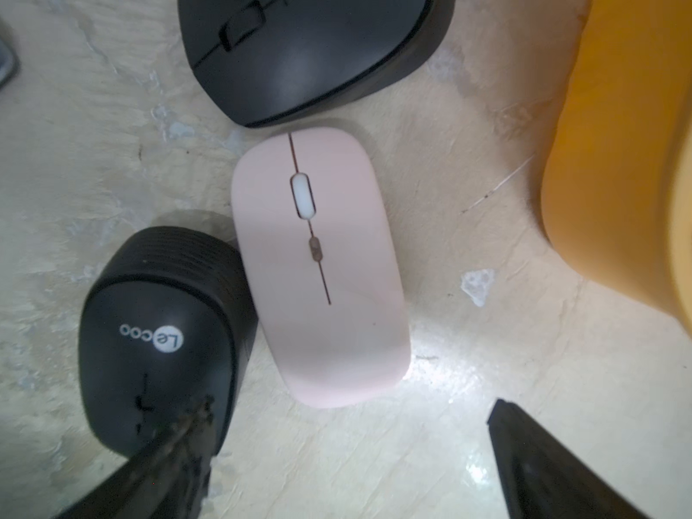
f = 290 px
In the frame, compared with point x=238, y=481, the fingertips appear higher.
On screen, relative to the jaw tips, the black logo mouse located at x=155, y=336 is higher.
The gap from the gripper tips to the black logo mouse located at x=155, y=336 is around 7.3 cm.
